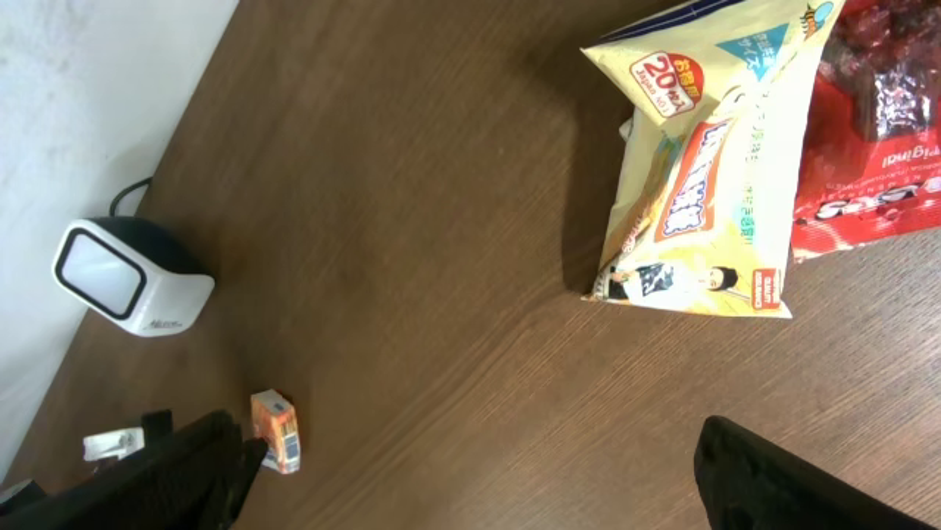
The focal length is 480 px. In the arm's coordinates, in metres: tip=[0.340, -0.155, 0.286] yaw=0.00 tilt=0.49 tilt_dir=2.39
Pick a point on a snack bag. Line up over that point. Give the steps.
Snack bag: at (871, 170)
Where the gripper would land: (600, 280)
Gap right in the picture ~ 0.148 m
Gap up in the picture ~ 0.072 m
Picture right, in the arm's axes = (cos(yaw), sin(yaw)) = (cos(0.00), sin(0.00)) = (1.000, 0.000)
Picture up, in the arm's axes = (-sin(yaw), cos(yaw)) = (0.000, 1.000)
Move = gap right * picture right + gap up * picture up = 0.148 * (1.000, 0.000) + 0.072 * (0.000, 1.000) = (0.148, 0.072) m
Target = tip + move = (0.340, -0.155) + (0.148, 0.072) = (0.488, -0.083) m
Distance to move = sqrt(0.148**2 + 0.072**2) = 0.165 m
Lined up to begin with (within 0.02 m)? 0.165 >= 0.02, so no
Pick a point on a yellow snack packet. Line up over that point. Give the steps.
Yellow snack packet: at (710, 65)
Where the gripper would land: (600, 280)
Gap right in the picture ~ 0.057 m
Gap up in the picture ~ 0.121 m
Picture right, in the arm's axes = (cos(yaw), sin(yaw)) = (cos(0.00), sin(0.00)) = (1.000, 0.000)
Picture up, in the arm's axes = (-sin(yaw), cos(yaw)) = (0.000, 1.000)
Move = gap right * picture right + gap up * picture up = 0.057 * (1.000, 0.000) + 0.121 * (0.000, 1.000) = (0.057, 0.121) m
Target = tip + move = (0.340, -0.155) + (0.057, 0.121) = (0.397, -0.034) m
Distance to move = sqrt(0.057**2 + 0.121**2) = 0.134 m
Lined up to begin with (within 0.02 m)? 0.134 >= 0.02, so no
